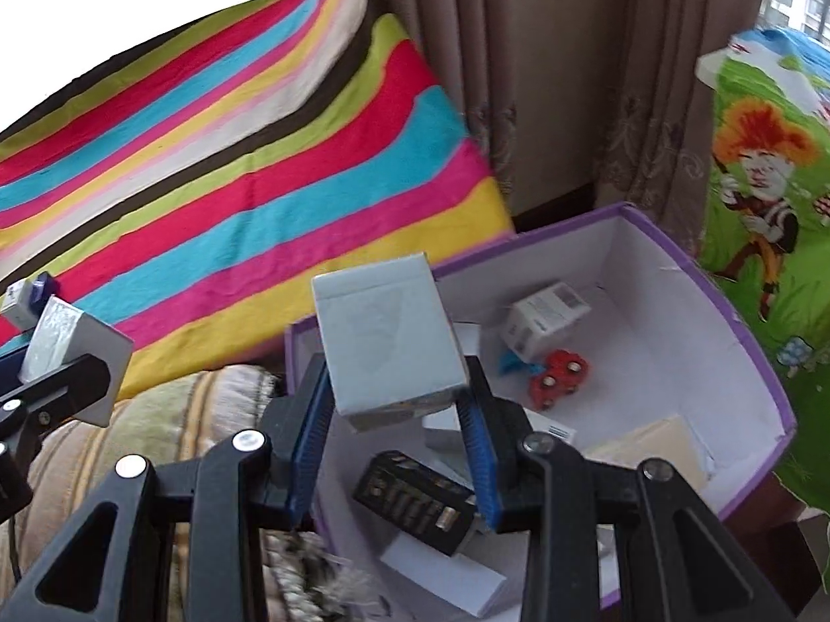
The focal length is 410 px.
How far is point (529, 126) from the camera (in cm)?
80.2
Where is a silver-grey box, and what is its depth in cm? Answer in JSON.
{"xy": [73, 343], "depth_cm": 11.5}
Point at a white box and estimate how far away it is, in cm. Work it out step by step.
Pixel: (384, 333)
Edge pixels: (324, 356), (452, 326)
Size in pixels = sqrt((452 - 324)^2 + (356 - 326)^2) = 131 px
True size: about 3.2 cm
Depth = focal length * true size / size in pixels = 410 * 3.2 / 131 = 10.0 cm
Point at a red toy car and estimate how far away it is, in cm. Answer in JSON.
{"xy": [556, 376], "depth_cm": 30.0}
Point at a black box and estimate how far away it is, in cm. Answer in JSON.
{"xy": [417, 499], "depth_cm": 22.9}
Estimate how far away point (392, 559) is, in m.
0.223
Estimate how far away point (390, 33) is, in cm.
38.3
